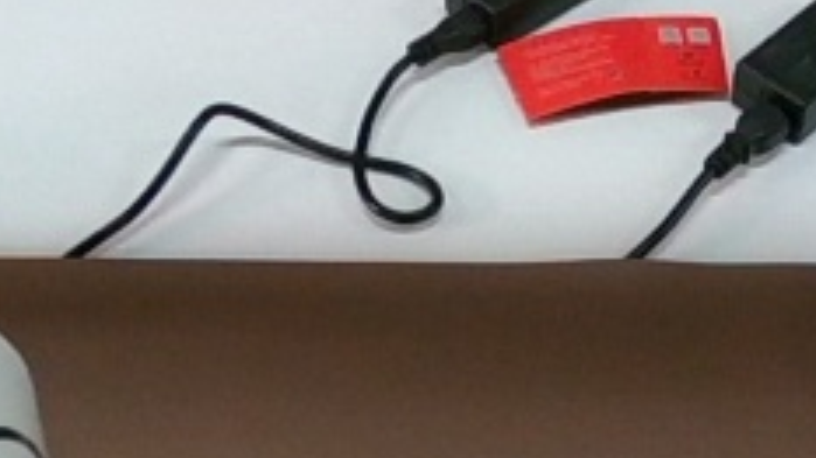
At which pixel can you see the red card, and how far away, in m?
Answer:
(x=607, y=64), 0.712 m
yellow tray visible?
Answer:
no
